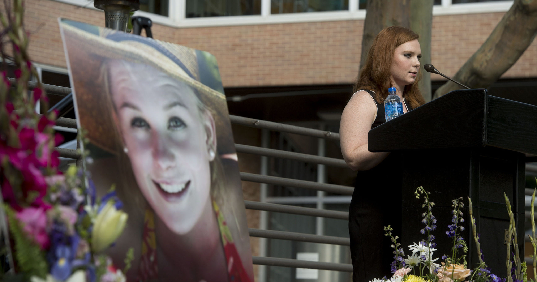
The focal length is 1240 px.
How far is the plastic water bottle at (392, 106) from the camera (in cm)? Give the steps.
Edge pixels: (390, 87), (394, 118)
True size across the view ≈ 13.2 cm
Size in pixels = √((394 − 390)² + (118 − 87)²) = 31 px
Depth = focal length × true size / size in pixels = 1240 × 13.2 / 31 = 528.0 cm
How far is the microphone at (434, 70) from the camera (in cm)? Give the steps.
Edge pixels: (425, 63), (467, 88)
True size across the view ≈ 20.8 cm
Size in pixels = √((467 − 425)² + (88 − 63)²) = 49 px
Depth = focal length × true size / size in pixels = 1240 × 20.8 / 49 = 526.4 cm
